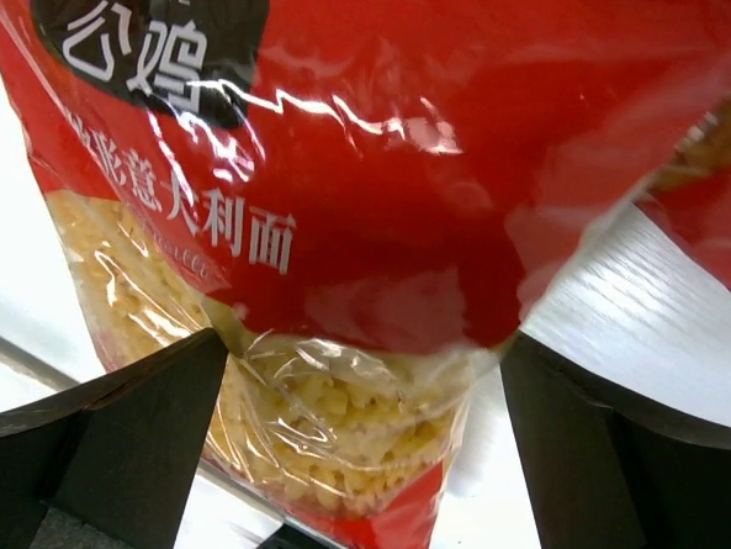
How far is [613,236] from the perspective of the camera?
0.419 feet

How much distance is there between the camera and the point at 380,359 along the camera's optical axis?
11.8 centimetres

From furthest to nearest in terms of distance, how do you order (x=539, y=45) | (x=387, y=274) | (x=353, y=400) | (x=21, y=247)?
(x=21, y=247)
(x=353, y=400)
(x=387, y=274)
(x=539, y=45)

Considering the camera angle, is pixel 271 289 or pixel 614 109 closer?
pixel 614 109

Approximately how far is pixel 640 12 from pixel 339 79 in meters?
0.04

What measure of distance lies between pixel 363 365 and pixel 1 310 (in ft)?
0.84

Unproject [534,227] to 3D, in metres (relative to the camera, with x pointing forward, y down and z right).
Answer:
(0.084, -0.008, 0.030)

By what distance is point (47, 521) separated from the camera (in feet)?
0.24

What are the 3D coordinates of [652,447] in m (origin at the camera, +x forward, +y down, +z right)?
(0.065, 0.024, 0.040)

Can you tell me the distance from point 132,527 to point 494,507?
0.592ft

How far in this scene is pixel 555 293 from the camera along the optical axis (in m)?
0.14

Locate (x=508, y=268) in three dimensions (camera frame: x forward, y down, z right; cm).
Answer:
(9.1, -0.1, 2.7)

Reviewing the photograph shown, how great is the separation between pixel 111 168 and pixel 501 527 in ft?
0.77

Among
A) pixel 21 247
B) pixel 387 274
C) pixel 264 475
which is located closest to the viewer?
pixel 387 274

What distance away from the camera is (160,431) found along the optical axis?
108mm

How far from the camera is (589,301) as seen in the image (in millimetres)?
143

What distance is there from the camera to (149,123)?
0.09 meters

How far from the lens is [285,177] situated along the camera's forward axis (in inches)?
3.27

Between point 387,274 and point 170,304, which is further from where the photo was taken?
point 170,304

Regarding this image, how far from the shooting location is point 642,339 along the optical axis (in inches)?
5.67

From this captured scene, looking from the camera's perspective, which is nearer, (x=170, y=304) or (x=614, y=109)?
(x=614, y=109)

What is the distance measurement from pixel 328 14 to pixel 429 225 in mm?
36

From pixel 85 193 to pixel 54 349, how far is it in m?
0.19
